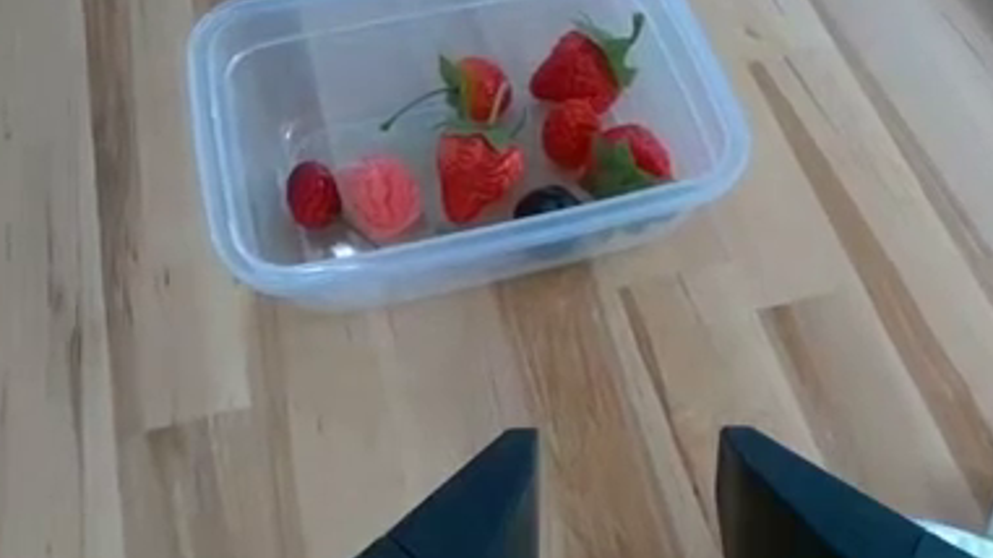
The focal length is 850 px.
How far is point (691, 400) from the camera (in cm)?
29.2
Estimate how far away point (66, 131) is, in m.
0.324
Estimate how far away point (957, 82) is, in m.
0.371
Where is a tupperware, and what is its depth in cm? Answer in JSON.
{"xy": [316, 53], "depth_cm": 31.7}
